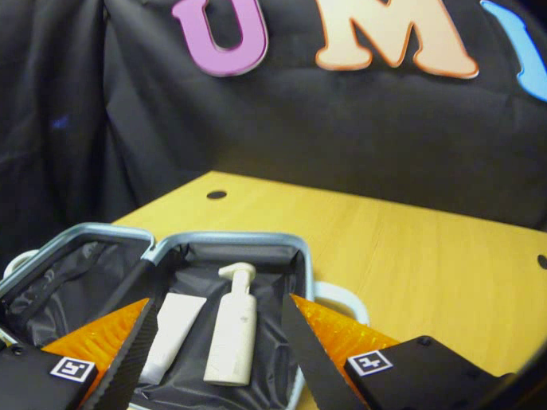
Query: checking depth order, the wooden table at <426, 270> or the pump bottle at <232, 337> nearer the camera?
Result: the pump bottle
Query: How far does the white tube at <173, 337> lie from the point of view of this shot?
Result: 25.9 cm
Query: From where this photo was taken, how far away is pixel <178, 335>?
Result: 26.6 cm
